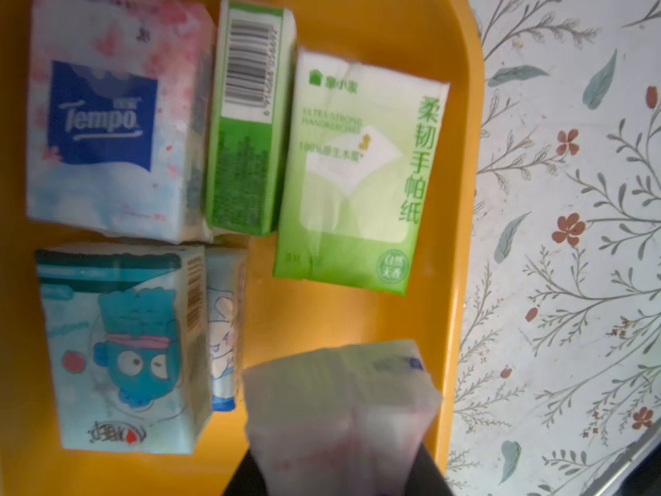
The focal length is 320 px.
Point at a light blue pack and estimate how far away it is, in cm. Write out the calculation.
Position in the image: (122, 296)
Edge pixels: (119, 244), (129, 451)
Span in pixels = √((129 - 119)² + (451 - 244)²) = 207 px
Physical span ≈ 7.4 cm
Depth = focal length · physical span / span in pixels = 320 · 7.4 / 207 = 11.4 cm
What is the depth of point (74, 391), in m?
0.115
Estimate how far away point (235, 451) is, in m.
0.174
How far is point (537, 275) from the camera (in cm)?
18.6
